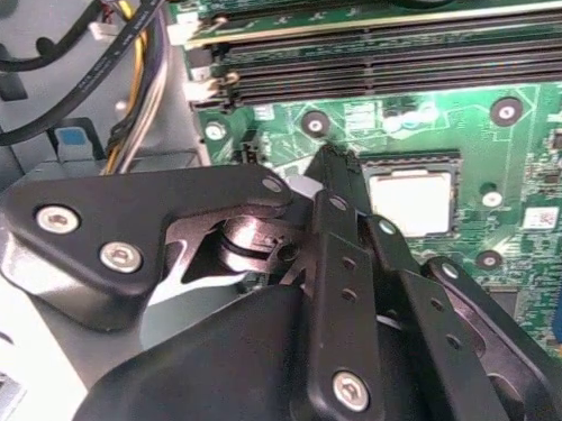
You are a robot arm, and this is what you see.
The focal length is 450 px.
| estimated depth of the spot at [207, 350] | 6.8 centimeters |
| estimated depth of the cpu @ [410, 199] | 19.0 centimeters |
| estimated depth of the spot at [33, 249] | 6.6 centimeters |
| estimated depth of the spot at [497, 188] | 18.7 centimeters |
